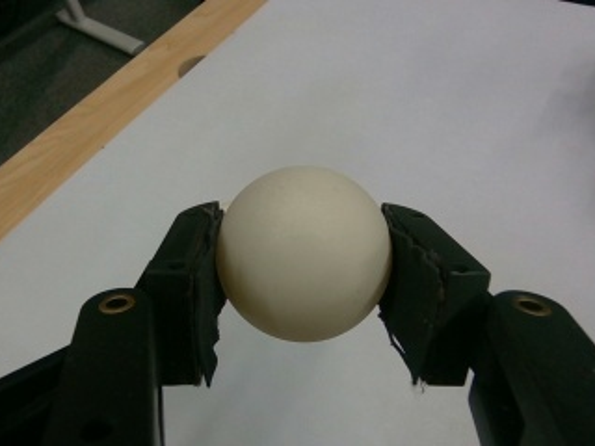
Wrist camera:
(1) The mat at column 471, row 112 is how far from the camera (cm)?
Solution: roughly 36.9 centimeters
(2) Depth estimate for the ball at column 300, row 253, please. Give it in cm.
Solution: roughly 7.8 centimeters
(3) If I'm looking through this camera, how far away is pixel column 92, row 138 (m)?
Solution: roughly 0.393 meters
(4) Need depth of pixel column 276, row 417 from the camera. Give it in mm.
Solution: roughly 235 millimeters
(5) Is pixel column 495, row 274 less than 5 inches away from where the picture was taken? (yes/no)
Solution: no
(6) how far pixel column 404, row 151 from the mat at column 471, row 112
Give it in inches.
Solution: roughly 3.1 inches
